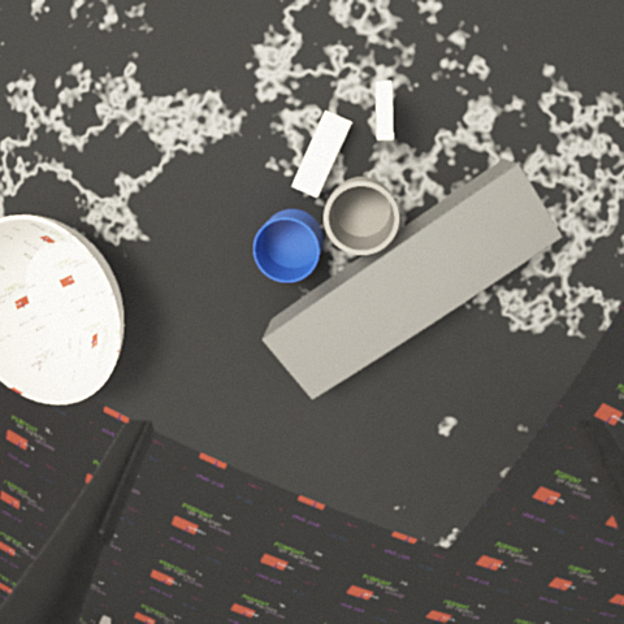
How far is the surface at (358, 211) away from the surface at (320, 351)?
10.8 centimeters
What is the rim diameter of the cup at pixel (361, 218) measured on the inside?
4.5 centimeters
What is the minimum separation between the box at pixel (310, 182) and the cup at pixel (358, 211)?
0.9 centimeters
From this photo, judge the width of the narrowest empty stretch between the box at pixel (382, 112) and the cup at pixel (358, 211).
3.0 centimeters
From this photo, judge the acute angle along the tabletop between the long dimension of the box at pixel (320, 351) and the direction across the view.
37°
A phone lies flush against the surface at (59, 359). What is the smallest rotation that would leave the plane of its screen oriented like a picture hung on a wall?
36°
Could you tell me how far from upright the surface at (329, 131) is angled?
90°
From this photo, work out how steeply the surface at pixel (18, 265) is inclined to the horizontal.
50°
